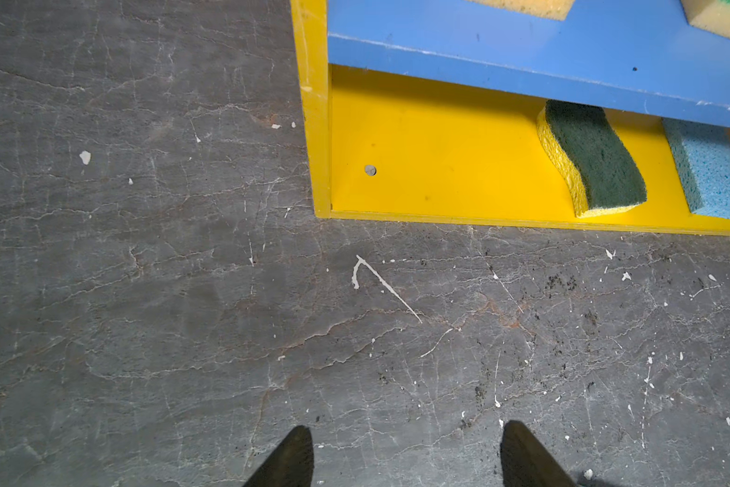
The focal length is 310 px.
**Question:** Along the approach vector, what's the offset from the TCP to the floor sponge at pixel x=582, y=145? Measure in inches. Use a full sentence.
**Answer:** Along where the gripper points, the separation between its tips and the floor sponge at pixel x=582, y=145 is 9.6 inches.

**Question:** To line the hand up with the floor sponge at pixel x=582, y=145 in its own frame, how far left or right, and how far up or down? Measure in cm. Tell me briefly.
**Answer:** Shift 16.0 centimetres right and 5.3 centimetres up.

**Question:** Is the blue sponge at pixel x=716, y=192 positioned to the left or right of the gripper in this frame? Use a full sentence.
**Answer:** Compared with the jaws, the blue sponge at pixel x=716, y=192 is off to the right.

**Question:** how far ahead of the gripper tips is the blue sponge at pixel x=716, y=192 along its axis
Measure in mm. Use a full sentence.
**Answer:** Along where the gripper points, the separation between its tips and the blue sponge at pixel x=716, y=192 is 262 millimetres.

